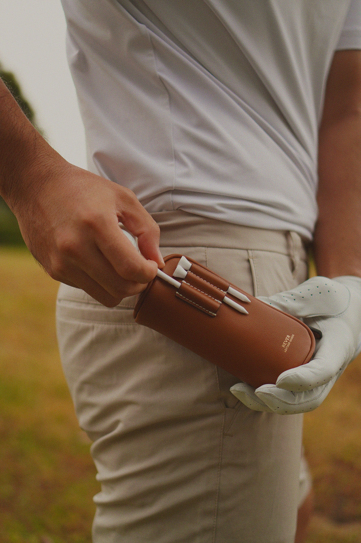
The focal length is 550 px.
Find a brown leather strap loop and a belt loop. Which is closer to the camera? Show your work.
Brown leather strap loop: pixel (198, 298), depth ≈ 50.5 cm
Belt loop: pixel (292, 247), depth ≈ 60.3 cm
Depths: 50.5 < 60.3
Closer to the camera: brown leather strap loop
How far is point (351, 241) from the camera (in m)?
0.67
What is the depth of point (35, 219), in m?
0.47
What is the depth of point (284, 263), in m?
0.60
